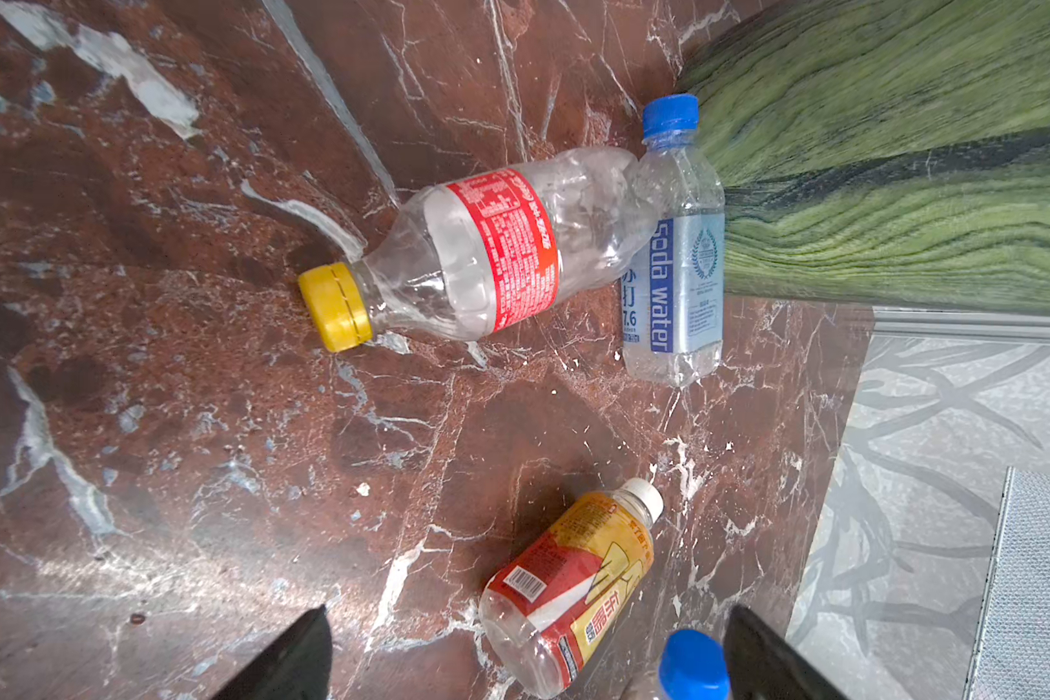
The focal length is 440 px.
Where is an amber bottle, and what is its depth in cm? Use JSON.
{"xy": [569, 589], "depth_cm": 22.9}
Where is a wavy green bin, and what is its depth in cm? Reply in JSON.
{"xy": [914, 169], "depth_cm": 21.4}
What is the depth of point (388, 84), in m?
0.186
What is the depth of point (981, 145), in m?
0.195
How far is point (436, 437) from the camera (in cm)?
22.4
